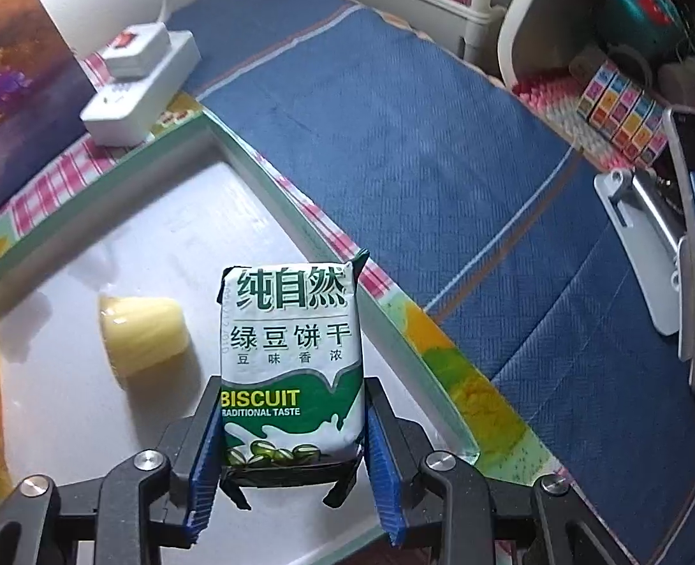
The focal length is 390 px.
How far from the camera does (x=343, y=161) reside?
22.5cm

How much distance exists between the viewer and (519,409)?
6.66 inches

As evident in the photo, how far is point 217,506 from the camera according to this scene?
0.15 meters

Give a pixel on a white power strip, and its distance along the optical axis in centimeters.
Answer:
(145,85), 22.4 centimeters

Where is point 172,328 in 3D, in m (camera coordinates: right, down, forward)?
(-0.076, 0.021, 0.159)

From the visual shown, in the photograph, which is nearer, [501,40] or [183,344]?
[183,344]

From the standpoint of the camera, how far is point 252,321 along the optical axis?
0.354 feet

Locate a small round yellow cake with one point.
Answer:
(146, 335)

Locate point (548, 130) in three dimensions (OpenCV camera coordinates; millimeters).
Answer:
(147, -106, 240)

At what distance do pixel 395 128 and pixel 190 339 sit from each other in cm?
17.6

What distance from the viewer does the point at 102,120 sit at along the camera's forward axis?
214 millimetres

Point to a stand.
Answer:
[646,272]

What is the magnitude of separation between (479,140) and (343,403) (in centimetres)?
19.9

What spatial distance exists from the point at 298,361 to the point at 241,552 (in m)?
0.11

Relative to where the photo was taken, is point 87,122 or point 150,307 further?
point 87,122

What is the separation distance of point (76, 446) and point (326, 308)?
16.2cm

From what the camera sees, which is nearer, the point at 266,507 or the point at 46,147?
the point at 266,507

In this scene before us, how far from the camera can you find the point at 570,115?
0.26 meters

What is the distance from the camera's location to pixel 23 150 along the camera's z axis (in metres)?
0.22

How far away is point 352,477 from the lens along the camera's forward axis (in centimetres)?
10.4
